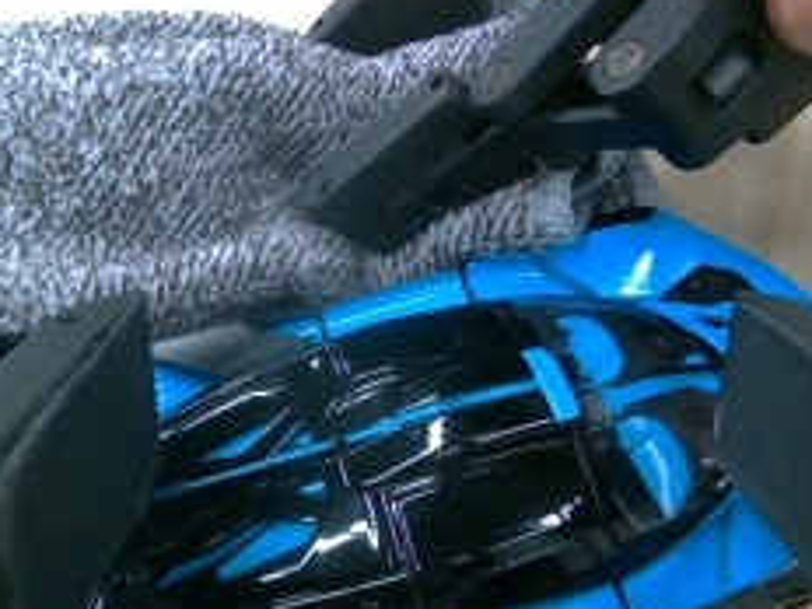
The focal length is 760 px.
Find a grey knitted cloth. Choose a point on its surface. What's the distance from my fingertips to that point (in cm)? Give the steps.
Where the fingertips would meet: at (429, 341), depth ≈ 11.4 cm
Grey knitted cloth: at (96, 201), depth ≈ 11.0 cm
Ahead = object depth - fingertip depth = 11.0 - 11.4 = -0.4 cm
Right of the fingertips ≈ -4.9 cm
Down from the fingertips ≈ -2.1 cm
Distance = √(ahead² + right² + down²) = √((-0.4)² + (-4.9)² + (-2.1)²) = 5.3 cm
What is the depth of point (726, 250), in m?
0.125
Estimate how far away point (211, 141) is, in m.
0.117
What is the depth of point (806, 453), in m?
0.074
